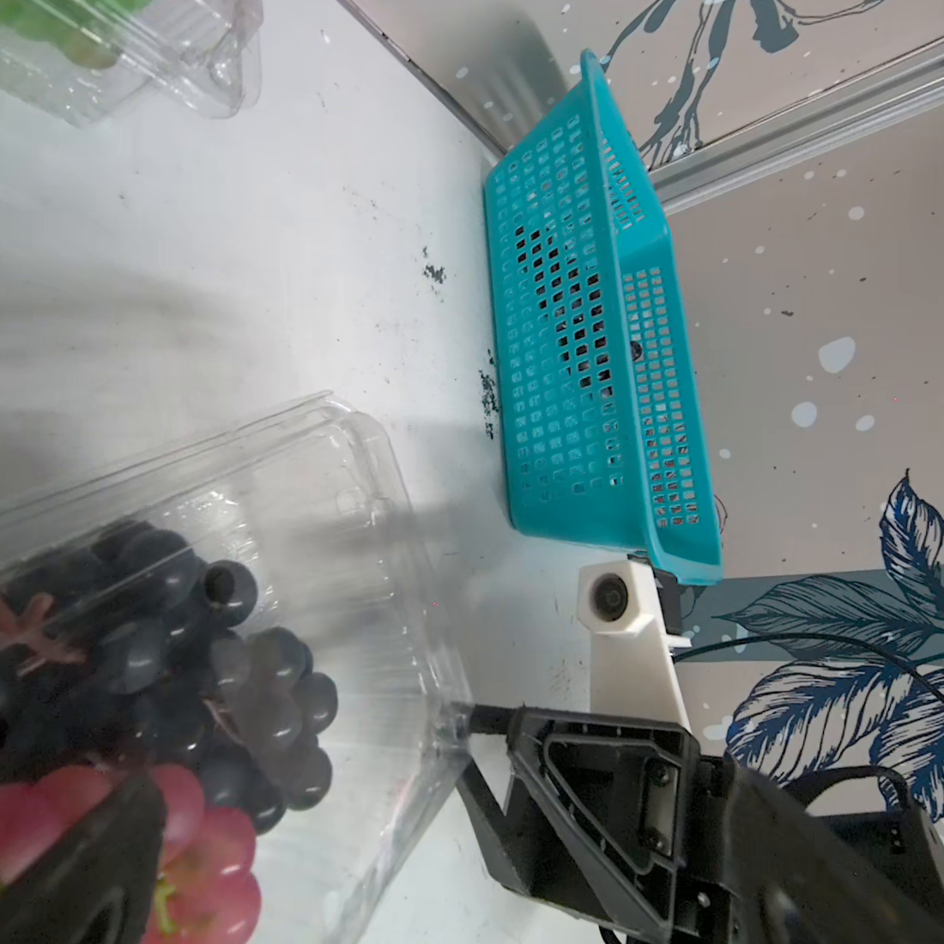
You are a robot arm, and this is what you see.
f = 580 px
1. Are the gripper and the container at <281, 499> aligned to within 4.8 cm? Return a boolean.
False
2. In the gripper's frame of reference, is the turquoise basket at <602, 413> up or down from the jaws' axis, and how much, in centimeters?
4.7 cm down
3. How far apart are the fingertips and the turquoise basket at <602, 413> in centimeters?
29.7 cm
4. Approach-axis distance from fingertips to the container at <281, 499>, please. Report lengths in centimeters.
14.8 cm
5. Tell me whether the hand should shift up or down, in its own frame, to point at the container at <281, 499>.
Down
